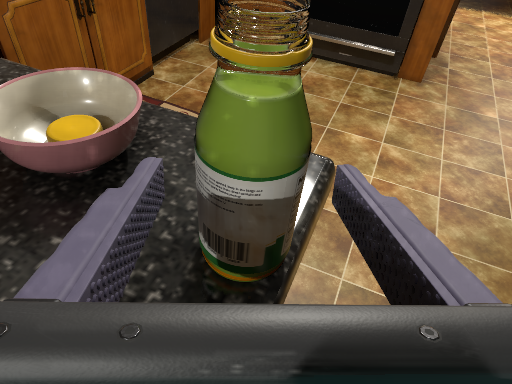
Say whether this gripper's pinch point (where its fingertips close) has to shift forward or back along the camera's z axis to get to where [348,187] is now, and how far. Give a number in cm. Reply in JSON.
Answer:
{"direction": "back", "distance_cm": 2.3}

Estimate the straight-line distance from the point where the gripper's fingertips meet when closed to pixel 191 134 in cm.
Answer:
13.6

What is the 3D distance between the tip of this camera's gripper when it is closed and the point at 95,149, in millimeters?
113

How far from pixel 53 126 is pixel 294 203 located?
0.208m

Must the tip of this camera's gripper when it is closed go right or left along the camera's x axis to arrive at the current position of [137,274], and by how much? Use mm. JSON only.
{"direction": "left", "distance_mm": 67}

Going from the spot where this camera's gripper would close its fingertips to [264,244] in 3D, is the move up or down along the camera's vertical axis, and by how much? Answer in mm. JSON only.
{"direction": "down", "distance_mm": 34}

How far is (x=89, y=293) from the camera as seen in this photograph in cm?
10.0

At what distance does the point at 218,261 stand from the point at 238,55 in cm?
11.6

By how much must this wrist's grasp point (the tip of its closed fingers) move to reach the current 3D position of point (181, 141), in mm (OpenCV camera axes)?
(-61, -37, 107)

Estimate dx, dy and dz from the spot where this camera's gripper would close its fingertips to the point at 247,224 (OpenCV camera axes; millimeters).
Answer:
(-1, 22, -30)

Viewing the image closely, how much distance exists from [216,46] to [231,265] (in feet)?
0.380

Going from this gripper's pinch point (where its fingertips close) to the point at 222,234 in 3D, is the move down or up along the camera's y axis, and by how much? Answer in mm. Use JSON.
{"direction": "down", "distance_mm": 28}

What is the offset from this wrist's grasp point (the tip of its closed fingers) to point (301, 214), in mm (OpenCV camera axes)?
(36, 22, 54)

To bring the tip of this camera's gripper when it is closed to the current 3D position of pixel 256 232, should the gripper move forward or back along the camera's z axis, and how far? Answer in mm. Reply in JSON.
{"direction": "back", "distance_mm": 25}

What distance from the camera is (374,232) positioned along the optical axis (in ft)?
0.494

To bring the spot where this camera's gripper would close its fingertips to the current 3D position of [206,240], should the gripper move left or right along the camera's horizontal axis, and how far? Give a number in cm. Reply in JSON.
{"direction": "left", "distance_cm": 2.4}

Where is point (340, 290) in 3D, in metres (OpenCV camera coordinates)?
(0.295, 0.344, 1.277)

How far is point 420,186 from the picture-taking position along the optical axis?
5.660 feet

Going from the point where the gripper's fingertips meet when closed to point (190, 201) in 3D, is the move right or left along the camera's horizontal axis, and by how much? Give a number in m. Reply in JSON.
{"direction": "left", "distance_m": 0.044}

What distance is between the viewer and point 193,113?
79.91 inches
